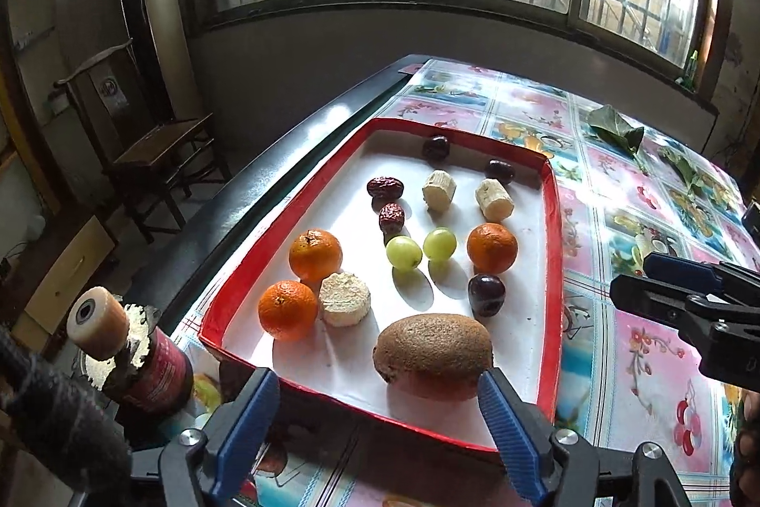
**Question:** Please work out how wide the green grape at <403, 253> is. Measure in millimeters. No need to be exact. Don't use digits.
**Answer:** Twenty-five millimetres

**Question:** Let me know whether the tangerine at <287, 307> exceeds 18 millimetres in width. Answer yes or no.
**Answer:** Yes

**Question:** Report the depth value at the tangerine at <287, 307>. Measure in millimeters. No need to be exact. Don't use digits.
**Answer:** One hundred seventy-eight millimetres

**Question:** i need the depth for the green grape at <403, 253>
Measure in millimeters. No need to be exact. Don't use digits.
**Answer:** Two hundred seventeen millimetres

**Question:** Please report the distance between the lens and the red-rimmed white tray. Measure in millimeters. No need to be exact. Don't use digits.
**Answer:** One hundred eighty-nine millimetres

